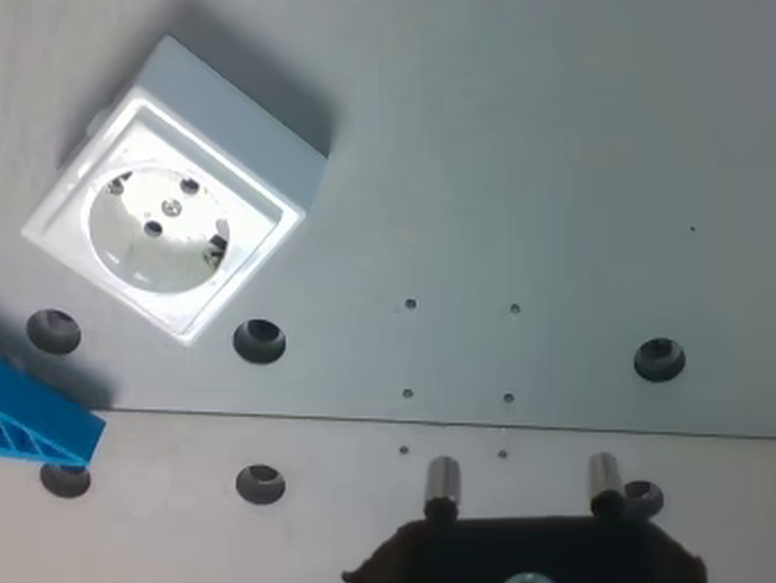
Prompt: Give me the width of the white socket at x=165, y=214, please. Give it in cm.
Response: It measures about 6.0 centimeters.

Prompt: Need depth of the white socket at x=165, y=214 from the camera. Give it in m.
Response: It's 0.416 meters away.

